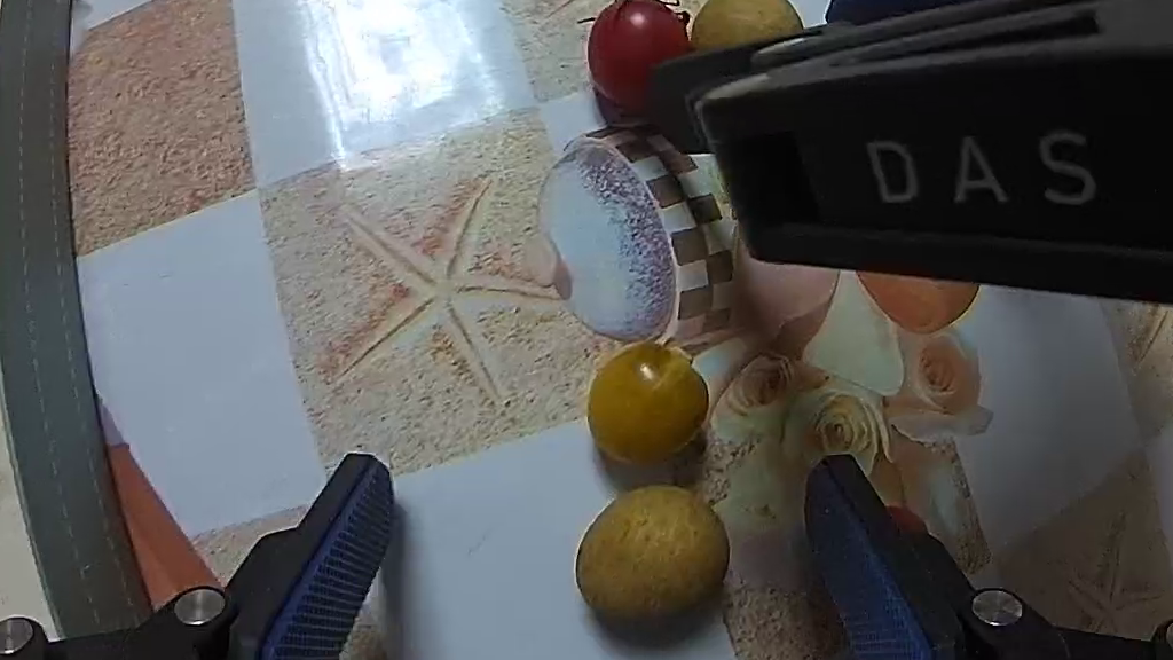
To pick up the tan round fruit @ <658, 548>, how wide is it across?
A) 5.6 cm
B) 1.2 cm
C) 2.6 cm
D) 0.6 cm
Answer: C) 2.6 cm
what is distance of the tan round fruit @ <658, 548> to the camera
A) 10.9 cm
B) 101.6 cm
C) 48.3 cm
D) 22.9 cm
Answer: A) 10.9 cm
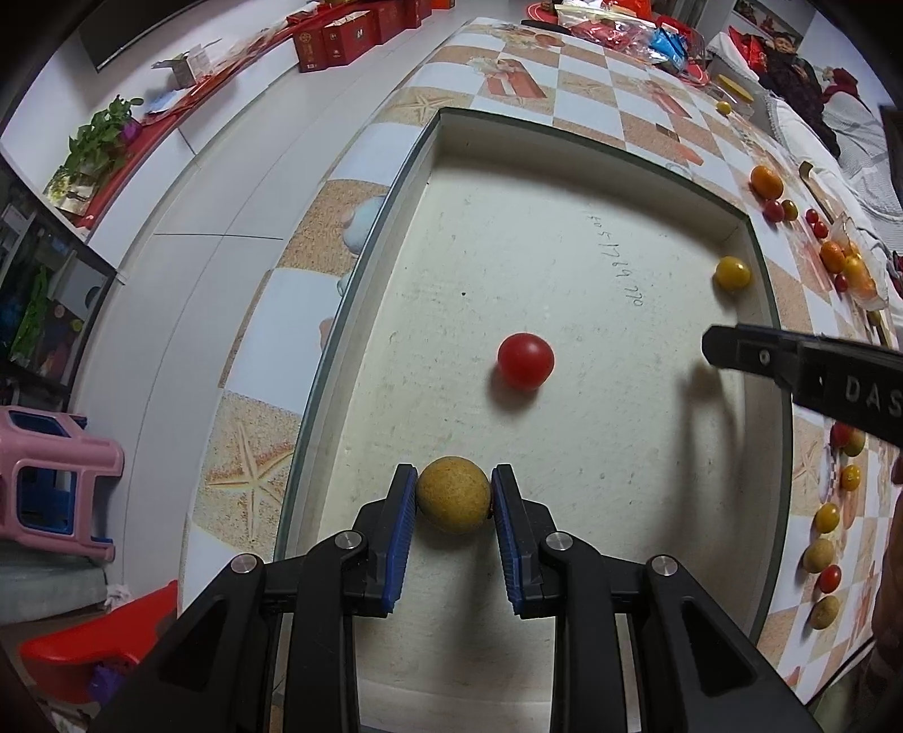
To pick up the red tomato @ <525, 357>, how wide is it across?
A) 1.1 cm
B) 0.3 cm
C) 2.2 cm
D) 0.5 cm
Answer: C) 2.2 cm
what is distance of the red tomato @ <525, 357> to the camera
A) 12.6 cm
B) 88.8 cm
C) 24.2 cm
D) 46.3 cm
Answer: A) 12.6 cm
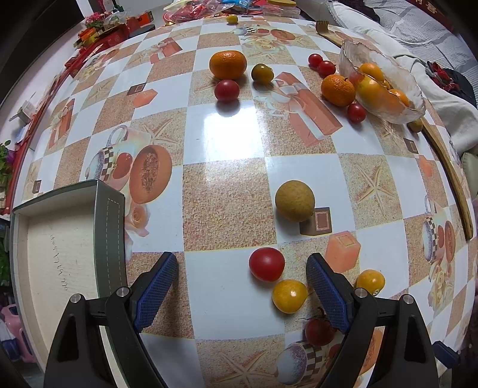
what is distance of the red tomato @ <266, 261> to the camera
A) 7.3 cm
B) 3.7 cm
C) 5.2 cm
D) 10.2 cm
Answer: D) 10.2 cm
